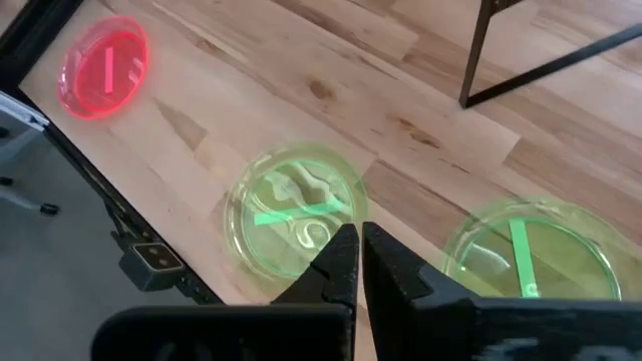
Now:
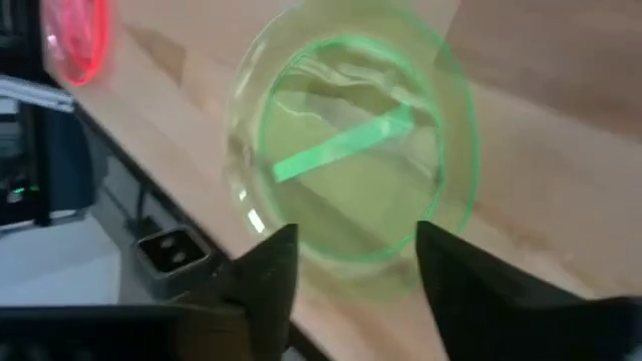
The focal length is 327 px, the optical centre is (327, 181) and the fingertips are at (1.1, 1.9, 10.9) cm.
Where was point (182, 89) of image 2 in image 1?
[194, 153]
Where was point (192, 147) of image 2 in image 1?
[187, 191]
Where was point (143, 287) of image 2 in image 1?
[129, 277]
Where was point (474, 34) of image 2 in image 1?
[372, 180]
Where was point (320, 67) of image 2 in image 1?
[301, 169]
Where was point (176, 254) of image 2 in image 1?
[160, 259]
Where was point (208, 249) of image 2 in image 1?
[180, 262]
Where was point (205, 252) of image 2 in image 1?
[180, 263]
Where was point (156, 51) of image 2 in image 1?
[178, 124]
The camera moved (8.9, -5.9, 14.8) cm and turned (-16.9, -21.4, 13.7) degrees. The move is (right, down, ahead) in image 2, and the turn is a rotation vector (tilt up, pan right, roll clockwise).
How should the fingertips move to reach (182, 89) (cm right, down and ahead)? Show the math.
Match in image 1: (194, 153)
Lens distortion: small
Corrected for the turn = (194, 153) rotated by (16.9, 21.4, -13.7) degrees = (305, 75)
Shift in x = 305 - 182 = 123 px
Pixels from centre = 305 - 327 = -22 px
Depth = (focal length * move right - pixels from centre * move ahead) / shift = (327 * 8.9 - (-22) * 14.8) / 123 = (2910.3 - (-325.6)) / 123 = 3235.9 / 123 = 26.3 cm
Right of the camera ≈ -11.8 cm
Down from the camera ≈ -7.5 cm
From the fingertips = (right, down, depth) - fingertips = (-11.8, -7.5, 26.3) - (1.1, 1.9, 10.9) = (-12.9, -9.4, 15.4) cm
Would closing now pinch that exact spot? no
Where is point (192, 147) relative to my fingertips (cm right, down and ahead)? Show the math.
Match in image 1: (187, 191)
Lens distortion: small
Corrected for the turn = (187, 191) rotated by (16.9, 21.4, -13.7) degrees = (310, 113)
Shift in x = 310 - 192 = 118 px
Pixels from centre = 310 - 327 = -17 px
Depth = (focal length * move right - pixels from centre * move ahead) / shift = (327 * 8.9 - (-17) * 14.8) / 118 = (2910.3 - (-251.6)) / 118 = 3161.9 / 118 = 26.8 cm
Right of the camera = (x - centre x) * depth / focal length = (192 - 327) * 26.8 / 327 = -11.1 cm
Down from the camera = (y - centre y) * depth / focal length = (147 - 181) * 26.8 / 327 = -2.8 cm
From the fingertips = (right, down, depth) - fingertips = (-11.1, -2.8, 26.8) - (1.1, 1.9, 10.9) = (-12.2, -4.7, 15.9) cm
Would closing now pinch that exact spot? no
